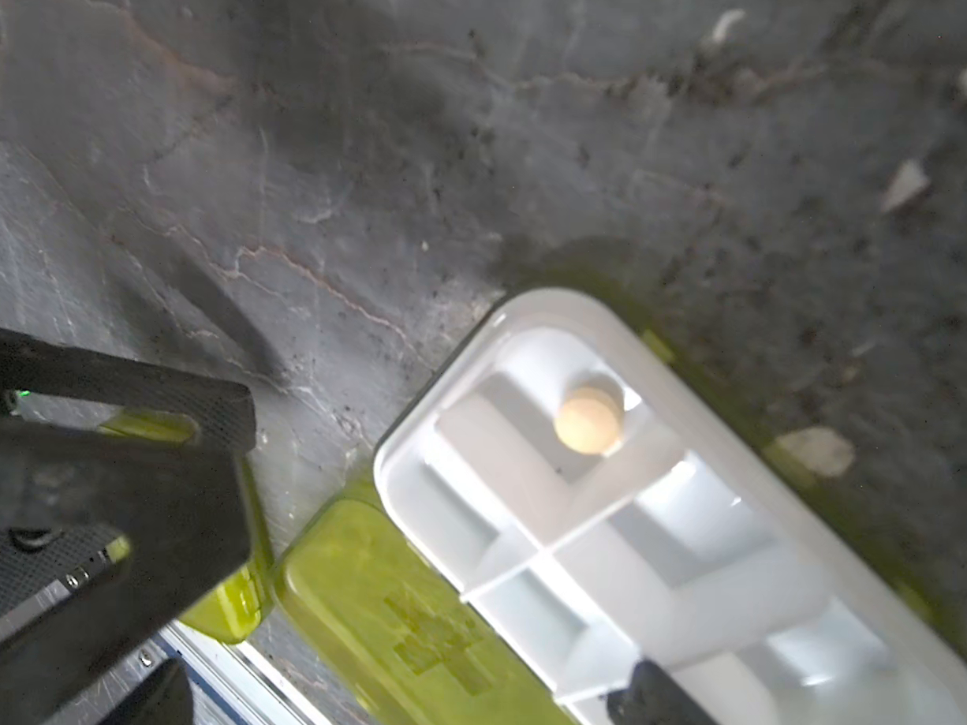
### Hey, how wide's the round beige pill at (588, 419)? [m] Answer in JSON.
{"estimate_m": 0.012}

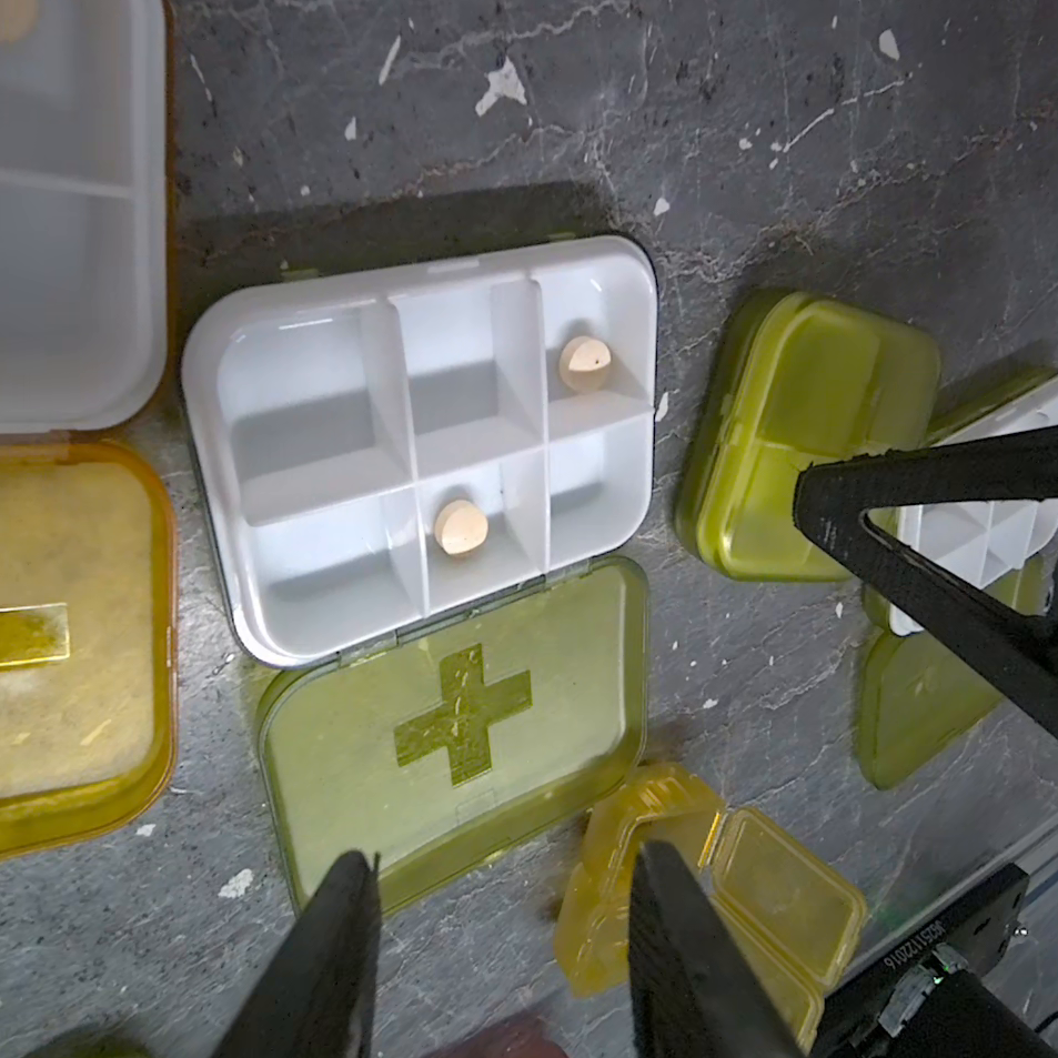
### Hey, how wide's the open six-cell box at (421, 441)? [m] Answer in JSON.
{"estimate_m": 0.089}

